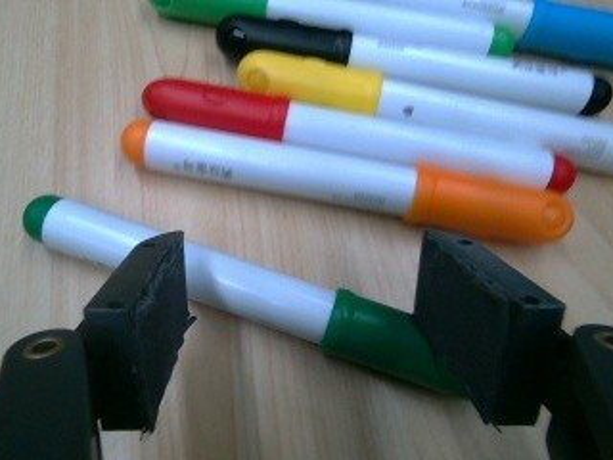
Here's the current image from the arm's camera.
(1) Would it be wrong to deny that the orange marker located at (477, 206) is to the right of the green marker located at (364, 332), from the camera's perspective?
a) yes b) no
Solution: a) yes
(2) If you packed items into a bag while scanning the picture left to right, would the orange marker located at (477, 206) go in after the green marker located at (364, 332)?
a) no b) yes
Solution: b) yes
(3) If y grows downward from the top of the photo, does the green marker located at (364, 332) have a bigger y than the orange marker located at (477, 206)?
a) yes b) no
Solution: a) yes
